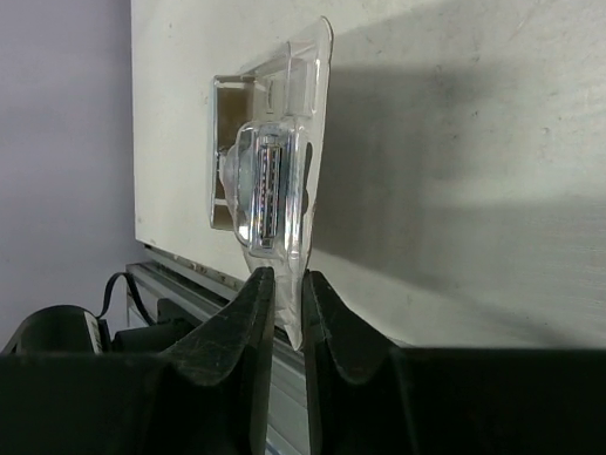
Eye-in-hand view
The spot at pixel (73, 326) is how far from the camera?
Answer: About 356 millimeters
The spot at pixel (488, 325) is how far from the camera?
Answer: About 156 millimeters
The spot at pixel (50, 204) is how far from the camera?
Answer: About 600 millimeters
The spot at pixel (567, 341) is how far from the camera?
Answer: About 134 millimeters
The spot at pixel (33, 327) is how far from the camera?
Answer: About 349 millimeters
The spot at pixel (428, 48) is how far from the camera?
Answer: About 172 millimeters
